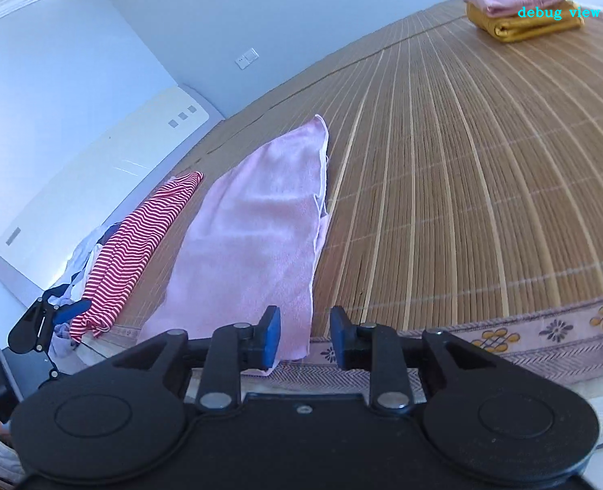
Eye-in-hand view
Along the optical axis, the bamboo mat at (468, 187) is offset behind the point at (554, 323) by 4 in.
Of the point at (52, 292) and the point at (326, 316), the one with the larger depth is the point at (52, 292).
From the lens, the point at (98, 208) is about 54 in away.
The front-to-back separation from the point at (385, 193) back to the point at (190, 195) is 19 in.
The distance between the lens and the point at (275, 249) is 11 in.
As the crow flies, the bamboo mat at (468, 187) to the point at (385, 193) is 3 in.
